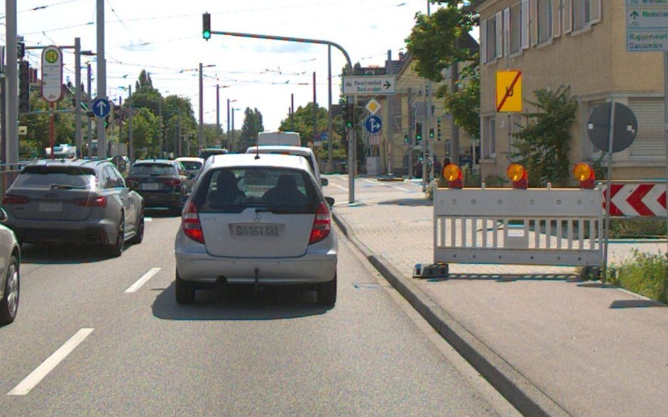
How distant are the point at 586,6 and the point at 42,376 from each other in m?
21.5

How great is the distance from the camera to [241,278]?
1175 cm

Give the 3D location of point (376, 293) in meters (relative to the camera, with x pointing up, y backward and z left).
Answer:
(-0.95, -13.59, -0.50)

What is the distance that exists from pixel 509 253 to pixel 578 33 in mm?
13474

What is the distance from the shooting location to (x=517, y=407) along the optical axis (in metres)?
7.51

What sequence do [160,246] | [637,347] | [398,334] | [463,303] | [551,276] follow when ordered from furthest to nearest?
[160,246], [551,276], [463,303], [398,334], [637,347]

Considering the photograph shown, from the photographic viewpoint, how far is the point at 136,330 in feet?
34.5

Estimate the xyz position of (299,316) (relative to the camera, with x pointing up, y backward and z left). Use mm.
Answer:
(-1024, -11445, 353)

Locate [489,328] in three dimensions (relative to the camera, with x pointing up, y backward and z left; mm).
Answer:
(-988, -10092, -1339)

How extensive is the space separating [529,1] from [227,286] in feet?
69.2

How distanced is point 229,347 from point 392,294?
14.2ft

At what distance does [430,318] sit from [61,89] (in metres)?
19.4

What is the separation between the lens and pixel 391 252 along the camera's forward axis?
1914 cm

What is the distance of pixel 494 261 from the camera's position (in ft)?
48.7

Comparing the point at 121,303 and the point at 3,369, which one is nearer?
the point at 3,369

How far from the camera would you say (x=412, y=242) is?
21314 mm

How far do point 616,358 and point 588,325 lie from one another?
5.32 ft

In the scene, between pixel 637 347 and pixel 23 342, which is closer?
pixel 637 347

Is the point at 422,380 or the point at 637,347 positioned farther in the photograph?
the point at 637,347

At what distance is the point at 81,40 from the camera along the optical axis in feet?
106

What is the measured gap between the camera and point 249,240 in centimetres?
1177

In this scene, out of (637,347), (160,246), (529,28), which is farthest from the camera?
(529,28)

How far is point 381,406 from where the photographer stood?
731cm
